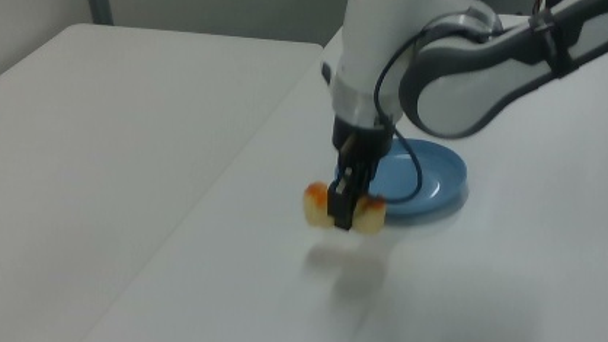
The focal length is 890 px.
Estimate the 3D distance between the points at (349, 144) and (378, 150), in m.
0.036
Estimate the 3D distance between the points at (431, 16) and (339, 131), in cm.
18.3
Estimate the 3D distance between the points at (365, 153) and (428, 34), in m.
0.180
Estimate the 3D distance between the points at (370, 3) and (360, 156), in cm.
20.1
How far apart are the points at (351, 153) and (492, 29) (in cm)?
22.4
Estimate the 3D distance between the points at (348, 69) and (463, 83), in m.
0.168
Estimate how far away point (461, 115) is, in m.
0.892
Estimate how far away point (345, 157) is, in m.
1.078
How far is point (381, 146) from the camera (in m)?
1.065
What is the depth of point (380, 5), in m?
0.927
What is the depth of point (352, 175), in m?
1.084
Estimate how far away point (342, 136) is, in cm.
106.3
